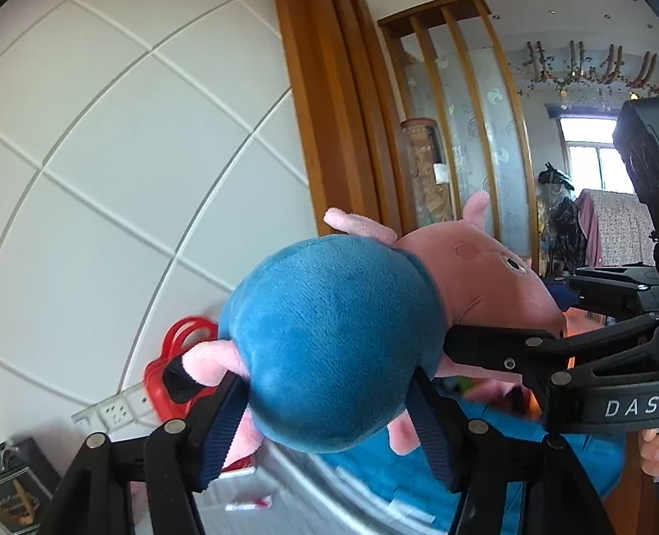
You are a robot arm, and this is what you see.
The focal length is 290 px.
Looking at this photo, what's the depth of the surface at 298,193? Answer: 88 centimetres
The surface at 549,269 is it farther from camera than the surface at 356,256? Return a boolean. Answer: true
Checking: how far is the surface at 402,305 from my camera right now? Answer: 11 centimetres
Which is closer: the surface at 545,235, the surface at 516,250? Answer: the surface at 516,250
Tell me how far into the scene the surface at 457,186 sits, measured from the camera. Answer: 140 centimetres
The surface at 356,256 from the surface at 549,269, distance? Answer: 429 centimetres
